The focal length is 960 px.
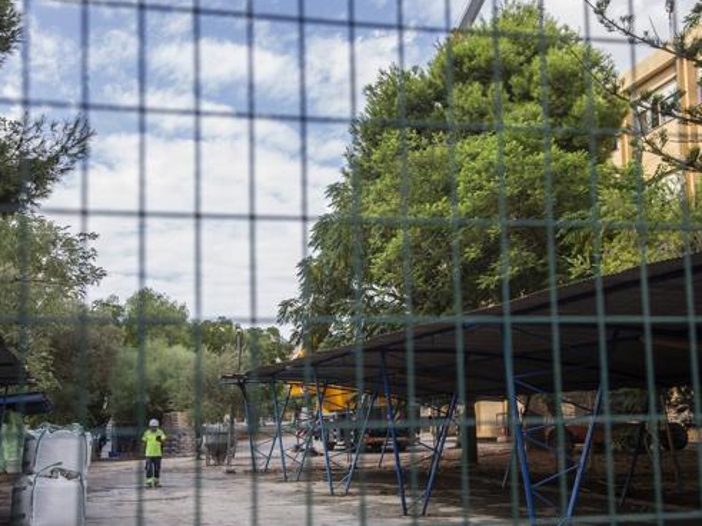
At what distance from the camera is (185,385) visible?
11.3 ft

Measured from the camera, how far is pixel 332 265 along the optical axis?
4402 millimetres

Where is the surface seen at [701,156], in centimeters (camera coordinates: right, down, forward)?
(337, -102, 914)

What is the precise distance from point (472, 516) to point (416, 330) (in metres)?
5.16

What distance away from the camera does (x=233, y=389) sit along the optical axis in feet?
46.4

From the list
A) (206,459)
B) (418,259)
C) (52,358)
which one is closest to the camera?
(418,259)

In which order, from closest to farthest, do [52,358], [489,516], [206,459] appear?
[489,516], [206,459], [52,358]

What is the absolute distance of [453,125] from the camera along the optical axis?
256 cm

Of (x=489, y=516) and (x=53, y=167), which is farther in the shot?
(x=489, y=516)

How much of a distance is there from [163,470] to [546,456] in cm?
1151

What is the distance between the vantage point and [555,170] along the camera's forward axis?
16.1 metres

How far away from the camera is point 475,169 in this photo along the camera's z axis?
708 inches

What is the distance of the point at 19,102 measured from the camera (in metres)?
2.26

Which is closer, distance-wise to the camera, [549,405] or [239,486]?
[239,486]

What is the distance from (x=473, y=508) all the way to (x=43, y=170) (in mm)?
11039

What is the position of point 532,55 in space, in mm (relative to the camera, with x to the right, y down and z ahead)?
(4161, -4767, 21865)

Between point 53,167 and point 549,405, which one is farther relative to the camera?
point 549,405

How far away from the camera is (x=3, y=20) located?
25.2 feet

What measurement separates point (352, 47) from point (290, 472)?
68.9 ft

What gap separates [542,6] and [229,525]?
1004 centimetres

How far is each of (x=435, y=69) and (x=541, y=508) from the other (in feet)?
36.8

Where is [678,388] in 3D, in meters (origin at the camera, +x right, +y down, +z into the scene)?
(5.40, 2.06, 15.65)

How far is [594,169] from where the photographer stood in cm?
270
